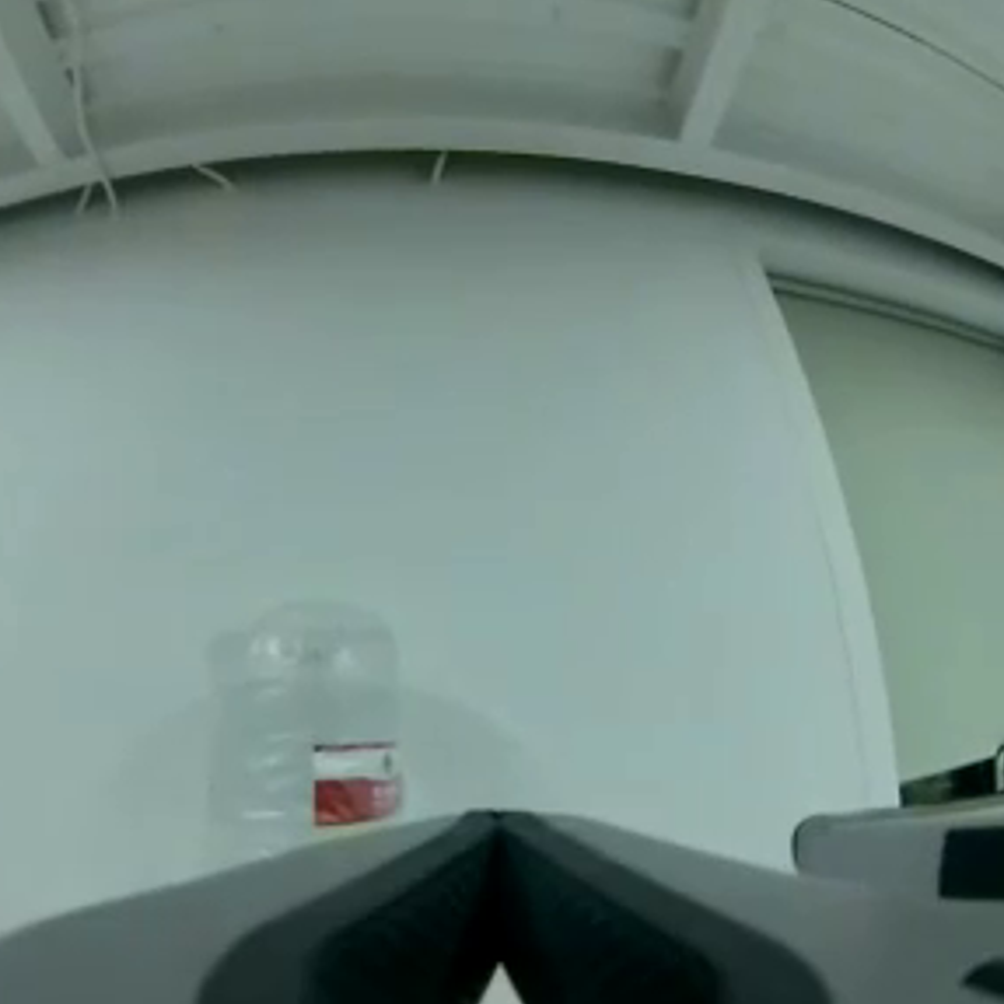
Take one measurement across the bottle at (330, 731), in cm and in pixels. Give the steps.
Actual span: about 22.9 cm
Edge pixels: (218, 731), (397, 731)
Apparent span = 397 - 218 = 179 px
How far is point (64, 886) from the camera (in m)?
0.705
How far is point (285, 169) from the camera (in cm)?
135.0
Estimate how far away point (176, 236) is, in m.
1.222
